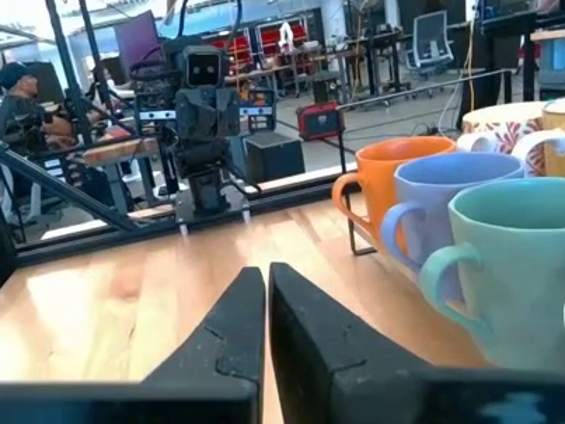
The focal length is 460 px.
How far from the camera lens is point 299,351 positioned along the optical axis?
7.6 cm

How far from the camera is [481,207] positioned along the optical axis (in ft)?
1.072

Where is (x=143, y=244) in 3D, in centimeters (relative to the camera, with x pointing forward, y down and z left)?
(73.5, 5.5, 23.3)

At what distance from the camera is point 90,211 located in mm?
762

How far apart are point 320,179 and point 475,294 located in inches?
23.99

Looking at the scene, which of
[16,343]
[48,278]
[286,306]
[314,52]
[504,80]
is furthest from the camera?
[314,52]

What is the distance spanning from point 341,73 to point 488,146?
5195 millimetres

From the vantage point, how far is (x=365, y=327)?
7.9 centimetres

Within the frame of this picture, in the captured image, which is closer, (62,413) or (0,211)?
(62,413)

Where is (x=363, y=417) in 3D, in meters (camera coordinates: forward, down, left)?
(0.054, 0.024, -0.009)

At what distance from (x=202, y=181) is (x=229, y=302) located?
69.6 cm

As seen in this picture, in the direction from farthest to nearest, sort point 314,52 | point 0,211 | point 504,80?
point 314,52
point 504,80
point 0,211

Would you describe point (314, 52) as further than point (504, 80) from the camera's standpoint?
Yes

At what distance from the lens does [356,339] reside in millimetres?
73

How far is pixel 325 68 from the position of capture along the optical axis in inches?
212.46

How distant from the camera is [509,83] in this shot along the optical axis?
12.334 feet

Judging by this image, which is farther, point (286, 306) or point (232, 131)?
point (232, 131)

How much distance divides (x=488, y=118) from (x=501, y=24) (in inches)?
138.13

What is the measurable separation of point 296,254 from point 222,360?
1.790ft

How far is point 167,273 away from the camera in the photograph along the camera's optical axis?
60.8 centimetres

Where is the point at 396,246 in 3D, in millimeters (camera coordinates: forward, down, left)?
(363, 26, -85)

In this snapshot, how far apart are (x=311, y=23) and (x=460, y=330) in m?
5.449

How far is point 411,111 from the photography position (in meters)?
5.252
